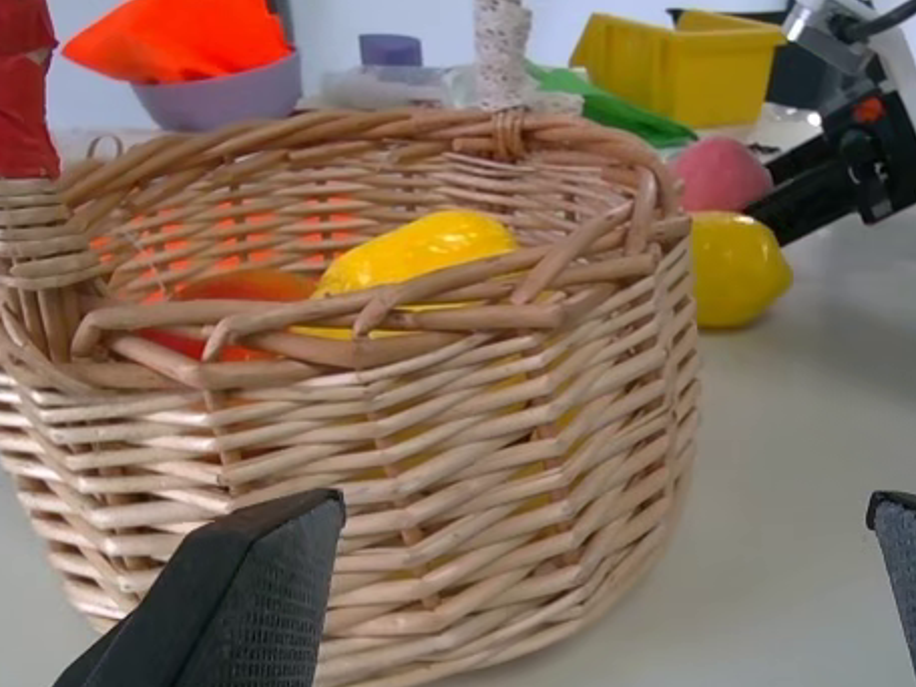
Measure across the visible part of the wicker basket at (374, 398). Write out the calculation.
Physical size ~ 17.0 cm
Edges: (0, 458), (694, 348)
Apparent size = sqrt((694 - 0)**2 + (458 - 348)**2) = 703 px
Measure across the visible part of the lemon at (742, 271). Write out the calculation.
Physical size ~ 4.9 cm
Edges: (742, 215), (742, 326)
Apparent size = 326 - 215 = 111 px
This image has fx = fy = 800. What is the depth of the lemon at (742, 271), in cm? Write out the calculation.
Distance = focal length * physical size / apparent size = 800 * 4.9 / 111 = 35.3 cm
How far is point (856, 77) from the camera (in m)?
0.380
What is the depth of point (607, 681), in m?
0.207
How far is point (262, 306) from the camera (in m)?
0.144
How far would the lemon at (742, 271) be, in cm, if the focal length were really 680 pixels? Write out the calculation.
Distance = focal length * physical size / apparent size = 680 * 4.9 / 111 = 30.0 cm
